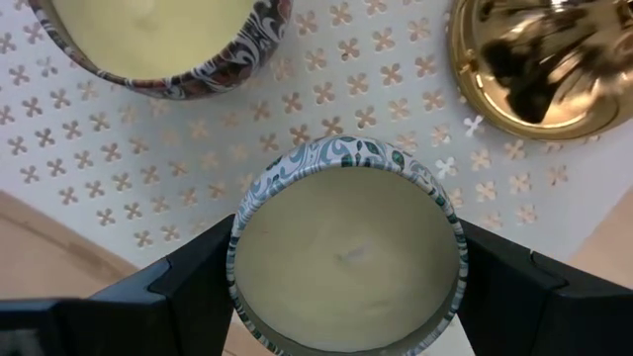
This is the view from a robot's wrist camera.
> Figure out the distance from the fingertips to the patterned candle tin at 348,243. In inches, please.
~0.9 inches.
